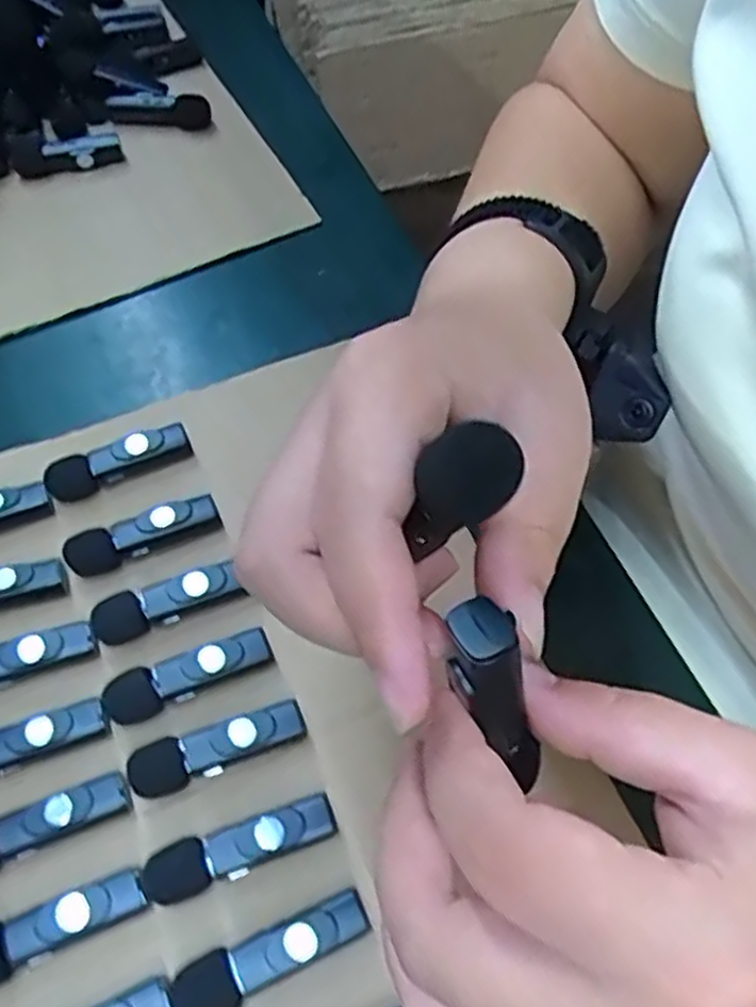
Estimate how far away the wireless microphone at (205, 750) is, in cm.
29.7
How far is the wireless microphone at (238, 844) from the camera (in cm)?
28.1
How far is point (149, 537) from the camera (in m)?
0.336
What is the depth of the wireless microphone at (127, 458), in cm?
36.3
